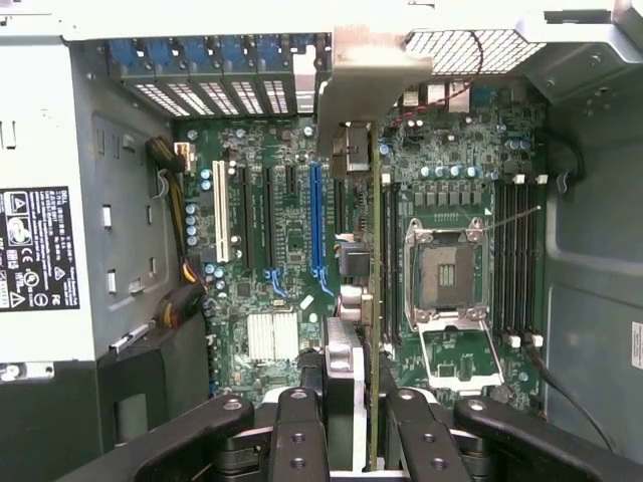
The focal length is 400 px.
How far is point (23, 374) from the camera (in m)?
0.21
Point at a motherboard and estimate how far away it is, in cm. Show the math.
Position in the image: (282, 228)
Endpoints: (189, 248), (542, 248)
Span in pixels = 542 - 189 = 353 px
Real span ≈ 31.9 cm
Distance from the camera = focal length * real span / span in pixels = 400 * 31.9 / 353 = 36.1 cm
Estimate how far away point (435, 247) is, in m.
0.35
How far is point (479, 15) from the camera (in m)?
0.20
